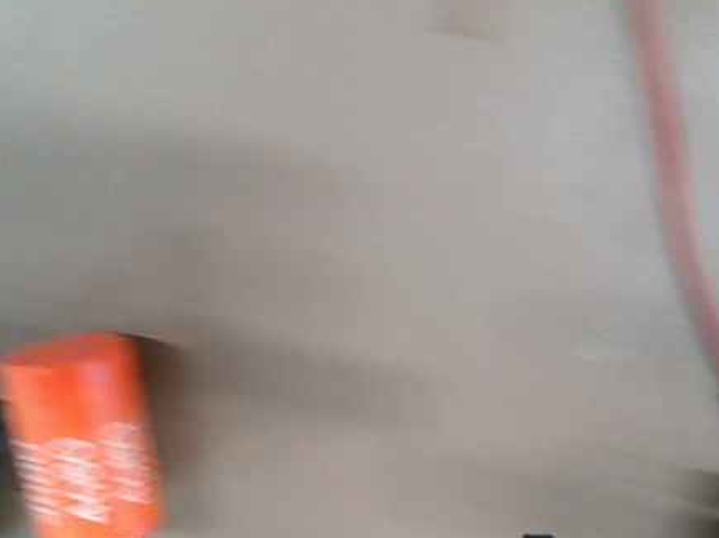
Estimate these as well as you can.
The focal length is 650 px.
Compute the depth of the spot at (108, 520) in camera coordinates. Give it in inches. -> 10.0 in
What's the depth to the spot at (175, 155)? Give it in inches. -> 10.3 in
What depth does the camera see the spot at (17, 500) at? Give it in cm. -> 29.3 cm
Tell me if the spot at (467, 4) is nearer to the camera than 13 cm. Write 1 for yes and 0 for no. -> 0
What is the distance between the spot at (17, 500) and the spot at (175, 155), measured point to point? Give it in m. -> 0.177 m
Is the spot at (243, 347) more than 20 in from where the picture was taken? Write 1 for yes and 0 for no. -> 0
